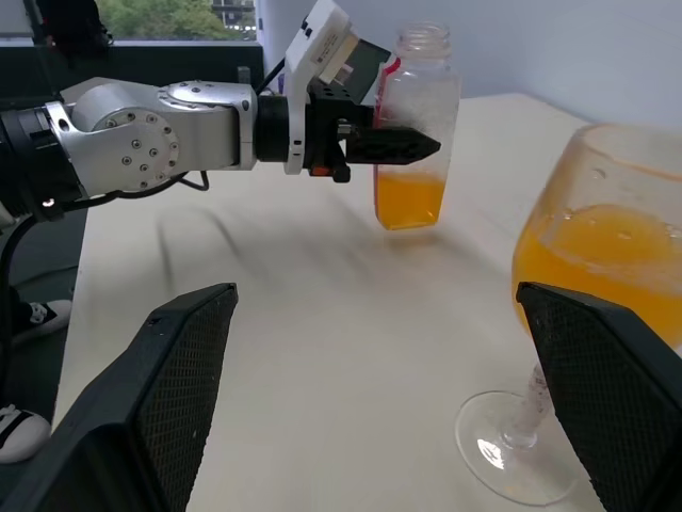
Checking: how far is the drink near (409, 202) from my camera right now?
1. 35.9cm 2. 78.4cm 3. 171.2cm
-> 1
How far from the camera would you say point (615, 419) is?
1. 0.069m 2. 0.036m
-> 1
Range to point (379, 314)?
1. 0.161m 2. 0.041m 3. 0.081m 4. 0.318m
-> 4
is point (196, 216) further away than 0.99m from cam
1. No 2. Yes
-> 1
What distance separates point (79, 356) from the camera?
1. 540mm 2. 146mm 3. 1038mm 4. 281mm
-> 4
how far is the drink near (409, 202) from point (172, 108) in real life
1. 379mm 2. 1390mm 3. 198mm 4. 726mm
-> 3
